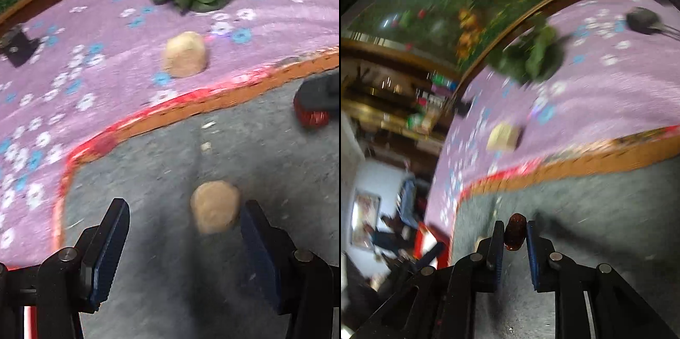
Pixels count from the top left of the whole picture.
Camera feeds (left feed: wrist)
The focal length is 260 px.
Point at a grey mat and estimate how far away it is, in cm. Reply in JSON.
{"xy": [313, 227], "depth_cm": 13.1}
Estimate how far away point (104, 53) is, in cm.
30.2
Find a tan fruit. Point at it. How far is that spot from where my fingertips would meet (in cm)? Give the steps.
Where the fingertips would meet: pixel (182, 211), depth ≈ 13.1 cm
Tan fruit: pixel (214, 212), depth ≈ 14.8 cm
Forward = object depth - fingertip depth = 14.8 - 13.1 = 1.7 cm
Right of the fingertips ≈ 1.9 cm
Down from the fingertips ≈ 0.5 cm
Total distance = √(forward² + right² + down²) = √(1.7² + 1.9² + 0.5²) = 2.6 cm
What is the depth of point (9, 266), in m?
0.177
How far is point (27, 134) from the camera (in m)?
0.268
